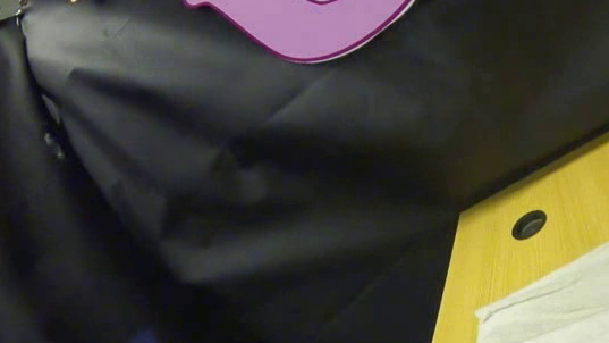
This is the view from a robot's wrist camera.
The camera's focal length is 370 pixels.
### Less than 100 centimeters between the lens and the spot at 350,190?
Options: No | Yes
Yes

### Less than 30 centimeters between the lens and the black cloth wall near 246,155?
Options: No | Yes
No

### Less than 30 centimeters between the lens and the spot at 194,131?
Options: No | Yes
No

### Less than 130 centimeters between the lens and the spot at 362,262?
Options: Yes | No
Yes

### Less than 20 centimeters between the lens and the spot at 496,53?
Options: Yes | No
No

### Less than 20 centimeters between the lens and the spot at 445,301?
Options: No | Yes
No

